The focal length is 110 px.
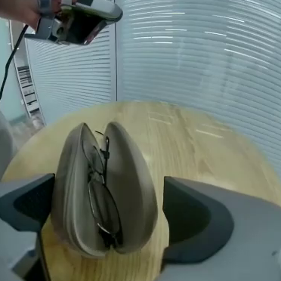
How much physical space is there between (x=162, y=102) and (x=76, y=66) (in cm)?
54.6

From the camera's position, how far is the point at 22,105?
4.018 ft

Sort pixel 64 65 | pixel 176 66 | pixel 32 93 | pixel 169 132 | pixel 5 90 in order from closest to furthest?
pixel 169 132
pixel 176 66
pixel 64 65
pixel 5 90
pixel 32 93

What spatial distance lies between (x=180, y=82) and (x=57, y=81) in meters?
0.844

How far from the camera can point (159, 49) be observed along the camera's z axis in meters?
0.379

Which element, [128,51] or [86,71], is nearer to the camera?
[128,51]

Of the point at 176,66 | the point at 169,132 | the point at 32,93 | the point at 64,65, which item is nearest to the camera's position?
the point at 169,132

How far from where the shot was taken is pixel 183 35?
0.322 metres

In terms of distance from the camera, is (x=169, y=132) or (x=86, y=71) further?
(x=86, y=71)

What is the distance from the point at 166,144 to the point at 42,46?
44.77 inches

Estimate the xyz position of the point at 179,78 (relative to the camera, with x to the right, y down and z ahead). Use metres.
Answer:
(0.169, -0.235, 0.422)

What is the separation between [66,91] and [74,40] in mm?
673

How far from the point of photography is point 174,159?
0.749ft

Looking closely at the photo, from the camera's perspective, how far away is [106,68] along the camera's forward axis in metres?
0.477

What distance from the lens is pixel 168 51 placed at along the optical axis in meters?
0.373

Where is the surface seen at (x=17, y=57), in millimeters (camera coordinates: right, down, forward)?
(-2084, -1437, 899)

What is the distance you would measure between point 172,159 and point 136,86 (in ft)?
1.300

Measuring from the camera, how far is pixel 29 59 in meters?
0.617

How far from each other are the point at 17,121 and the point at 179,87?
95.99 inches

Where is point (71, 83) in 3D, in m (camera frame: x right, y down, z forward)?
(-0.444, -0.381, 0.603)

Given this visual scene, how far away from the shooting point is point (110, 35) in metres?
0.377

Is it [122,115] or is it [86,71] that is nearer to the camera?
[122,115]

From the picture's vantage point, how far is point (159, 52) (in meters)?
0.386
